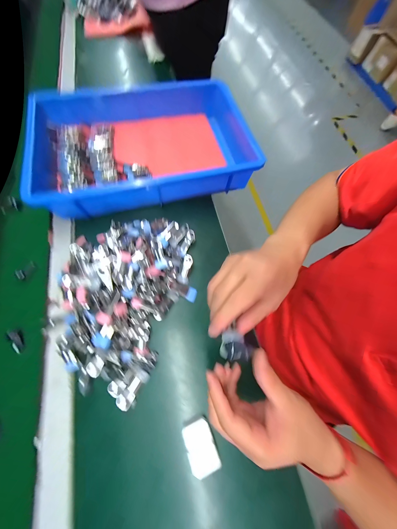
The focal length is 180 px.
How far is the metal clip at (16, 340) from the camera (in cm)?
28.4
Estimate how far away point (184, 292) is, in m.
0.317
